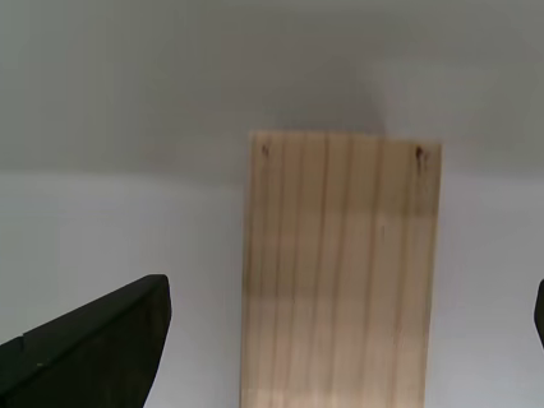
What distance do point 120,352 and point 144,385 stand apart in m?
0.014

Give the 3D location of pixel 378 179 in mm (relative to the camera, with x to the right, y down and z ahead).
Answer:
(20, -5, 91)

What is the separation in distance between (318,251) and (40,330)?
4.8 centimetres

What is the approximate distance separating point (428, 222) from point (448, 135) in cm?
6.5

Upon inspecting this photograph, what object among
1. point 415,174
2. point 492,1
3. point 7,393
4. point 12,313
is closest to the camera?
point 7,393

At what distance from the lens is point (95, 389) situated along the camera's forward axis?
7.9cm

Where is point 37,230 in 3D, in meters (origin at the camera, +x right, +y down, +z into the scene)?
(-0.072, 0.008, 0.158)

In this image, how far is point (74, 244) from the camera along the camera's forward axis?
158 mm

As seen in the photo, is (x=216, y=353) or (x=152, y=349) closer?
(x=152, y=349)

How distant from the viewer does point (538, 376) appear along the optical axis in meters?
0.155

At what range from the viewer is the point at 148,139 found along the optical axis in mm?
152

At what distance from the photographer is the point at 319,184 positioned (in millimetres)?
92

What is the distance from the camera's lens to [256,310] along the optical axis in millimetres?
95

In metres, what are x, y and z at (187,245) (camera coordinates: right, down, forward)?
(-0.026, 0.013, 0.156)

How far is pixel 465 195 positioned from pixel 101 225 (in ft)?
0.367

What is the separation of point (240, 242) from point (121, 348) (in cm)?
7.1

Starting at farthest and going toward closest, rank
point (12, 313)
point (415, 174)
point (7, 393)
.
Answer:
1. point (12, 313)
2. point (415, 174)
3. point (7, 393)

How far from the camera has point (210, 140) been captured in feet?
0.496

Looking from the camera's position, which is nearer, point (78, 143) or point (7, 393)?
point (7, 393)

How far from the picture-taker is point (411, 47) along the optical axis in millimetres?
144

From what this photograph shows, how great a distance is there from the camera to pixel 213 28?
0.482 ft

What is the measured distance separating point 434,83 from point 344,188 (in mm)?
72

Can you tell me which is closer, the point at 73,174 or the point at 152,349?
the point at 152,349
